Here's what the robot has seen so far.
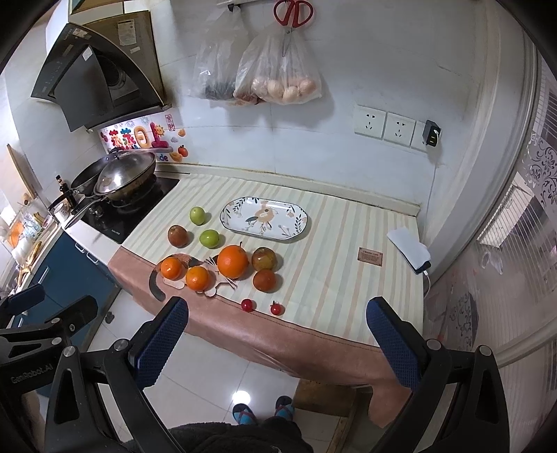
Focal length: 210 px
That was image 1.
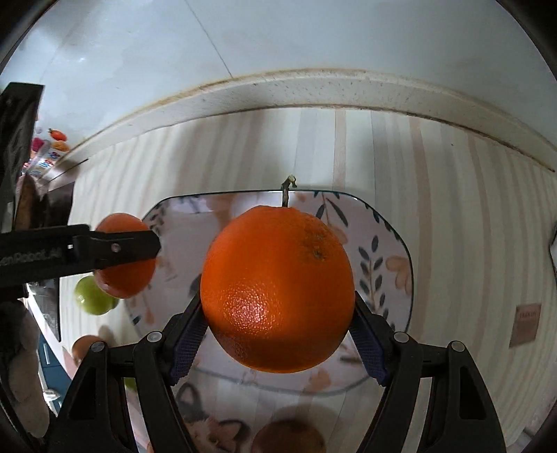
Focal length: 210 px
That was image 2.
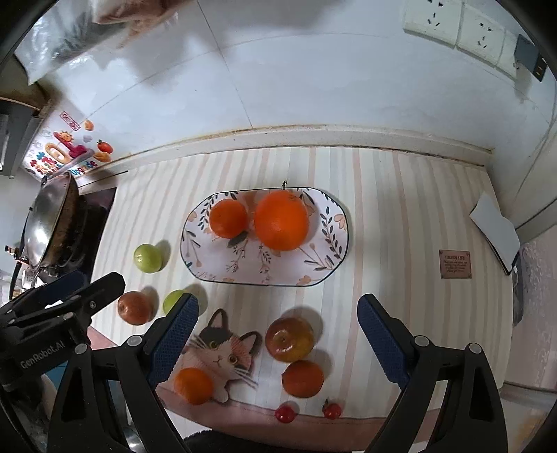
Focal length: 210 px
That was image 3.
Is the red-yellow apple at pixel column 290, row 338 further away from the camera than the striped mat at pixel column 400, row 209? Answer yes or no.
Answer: no
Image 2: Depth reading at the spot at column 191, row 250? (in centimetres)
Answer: I'd say 20.2 cm.
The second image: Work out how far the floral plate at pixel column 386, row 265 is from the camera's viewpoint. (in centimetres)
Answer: It's roughly 14.7 cm from the lens.
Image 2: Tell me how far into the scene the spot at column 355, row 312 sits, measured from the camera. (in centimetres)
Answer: Its depth is about 9.2 cm.
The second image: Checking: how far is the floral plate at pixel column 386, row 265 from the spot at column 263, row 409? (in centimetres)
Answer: My estimate is 17.7 cm.
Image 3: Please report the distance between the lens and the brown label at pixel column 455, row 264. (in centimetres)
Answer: It's about 27.3 cm away.
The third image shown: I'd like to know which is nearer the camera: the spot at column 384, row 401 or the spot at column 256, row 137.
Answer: The spot at column 384, row 401 is nearer.
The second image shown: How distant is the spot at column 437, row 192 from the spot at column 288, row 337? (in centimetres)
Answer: Around 19.2 cm.
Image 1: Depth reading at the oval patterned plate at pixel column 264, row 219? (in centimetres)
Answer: I'd say 69.1 cm.
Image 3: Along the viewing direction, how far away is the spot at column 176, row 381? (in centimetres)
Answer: The camera is 25.5 cm from the spot at column 176, row 381.
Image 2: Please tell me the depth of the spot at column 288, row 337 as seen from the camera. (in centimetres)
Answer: I'd estimate 7.7 cm.
